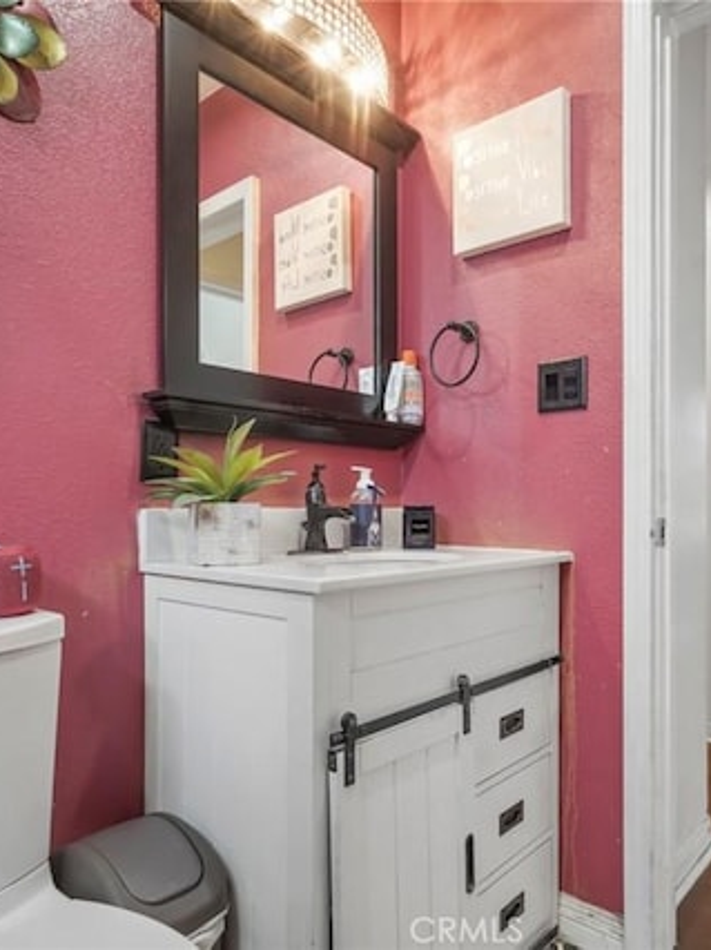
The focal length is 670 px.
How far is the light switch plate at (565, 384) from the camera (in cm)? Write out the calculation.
Edges: (562, 359), (562, 412)
Actual span ≈ 12.1 cm
Span in the image = 412 - 359 = 53 px
Distance from the camera = focal length · actual span / span in the image = 670 · 12.1 / 53 = 153.0 cm
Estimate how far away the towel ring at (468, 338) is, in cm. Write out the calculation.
Edges: (454, 320), (454, 388)
Actual span ≈ 17.5 cm
Span in the image = 388 - 320 = 68 px
Distance from the camera = focal length · actual span / span in the image = 670 · 17.5 / 68 = 172.4 cm
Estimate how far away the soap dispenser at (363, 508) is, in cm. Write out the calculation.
Edges: (365, 467), (365, 548)
Actual span ≈ 20.0 cm
Span in the image = 548 - 467 = 81 px
Distance from the camera = focal length · actual span / span in the image = 670 · 20.0 / 81 = 165.4 cm
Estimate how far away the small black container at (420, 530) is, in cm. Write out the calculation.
Edges: (419, 505), (419, 550)
Actual span ≈ 11.4 cm
Span in the image = 550 - 505 = 45 px
Distance from the camera = focal length · actual span / span in the image = 670 · 11.4 / 45 = 169.7 cm
